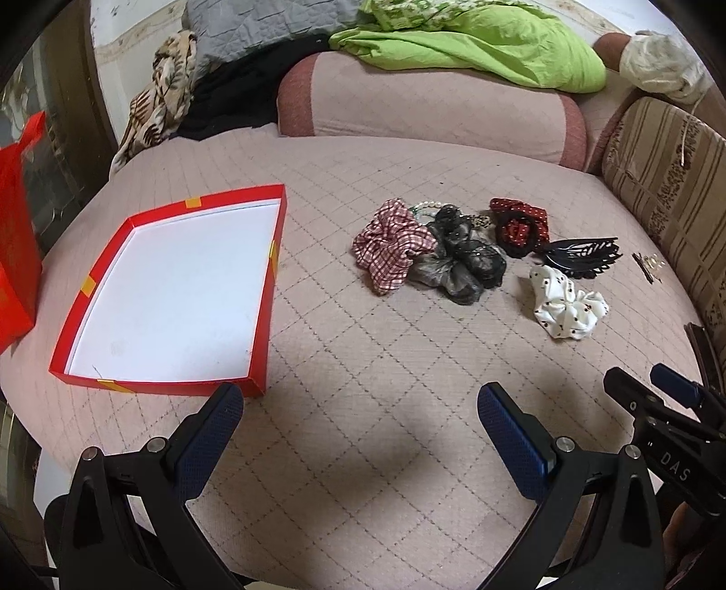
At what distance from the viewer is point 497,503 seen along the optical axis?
135 millimetres

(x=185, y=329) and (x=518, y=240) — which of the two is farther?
(x=518, y=240)

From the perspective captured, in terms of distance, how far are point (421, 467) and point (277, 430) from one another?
0.099 meters

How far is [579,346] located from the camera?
0.207 meters

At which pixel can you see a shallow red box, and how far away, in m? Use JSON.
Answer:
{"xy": [268, 282], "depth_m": 0.225}

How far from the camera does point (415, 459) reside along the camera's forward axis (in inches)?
6.23

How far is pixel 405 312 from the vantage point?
234 mm

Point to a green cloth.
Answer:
(477, 46)

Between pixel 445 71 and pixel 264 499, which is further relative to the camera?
pixel 445 71

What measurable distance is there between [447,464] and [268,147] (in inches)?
23.63

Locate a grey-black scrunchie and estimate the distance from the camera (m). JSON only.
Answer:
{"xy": [463, 263], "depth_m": 0.226}

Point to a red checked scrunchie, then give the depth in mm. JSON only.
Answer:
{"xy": [390, 250], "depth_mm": 210}

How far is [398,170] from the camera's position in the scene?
1.303ft

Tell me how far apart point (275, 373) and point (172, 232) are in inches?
10.16

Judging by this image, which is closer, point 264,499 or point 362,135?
point 264,499

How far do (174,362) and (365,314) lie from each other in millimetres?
168

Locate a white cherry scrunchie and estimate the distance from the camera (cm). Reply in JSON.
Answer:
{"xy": [570, 309], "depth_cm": 19.5}

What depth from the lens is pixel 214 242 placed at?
28.3cm

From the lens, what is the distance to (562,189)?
0.400 meters

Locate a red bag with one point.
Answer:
(18, 236)

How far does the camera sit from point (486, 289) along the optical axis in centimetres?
25.3

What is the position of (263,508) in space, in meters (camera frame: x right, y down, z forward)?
(-0.063, 0.131, 0.136)

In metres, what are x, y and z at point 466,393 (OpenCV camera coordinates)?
(0.077, 0.065, 0.187)
